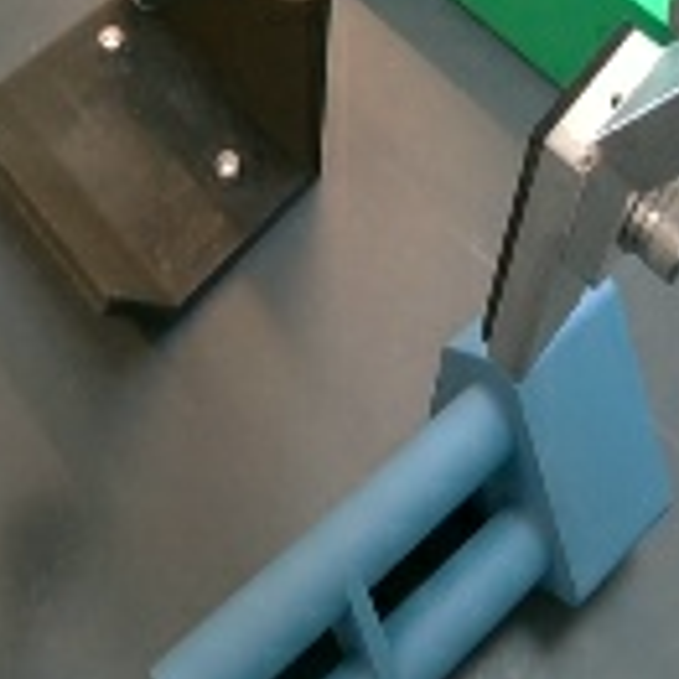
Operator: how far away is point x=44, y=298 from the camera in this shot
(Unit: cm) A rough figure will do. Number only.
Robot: 30
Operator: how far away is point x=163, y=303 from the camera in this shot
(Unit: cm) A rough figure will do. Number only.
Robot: 29
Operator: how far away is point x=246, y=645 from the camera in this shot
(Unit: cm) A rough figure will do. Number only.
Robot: 20
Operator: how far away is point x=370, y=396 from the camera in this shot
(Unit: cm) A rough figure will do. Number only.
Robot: 29
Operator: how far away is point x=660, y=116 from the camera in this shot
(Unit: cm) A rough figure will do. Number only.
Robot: 10
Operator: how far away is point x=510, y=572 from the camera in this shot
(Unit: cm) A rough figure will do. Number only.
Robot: 24
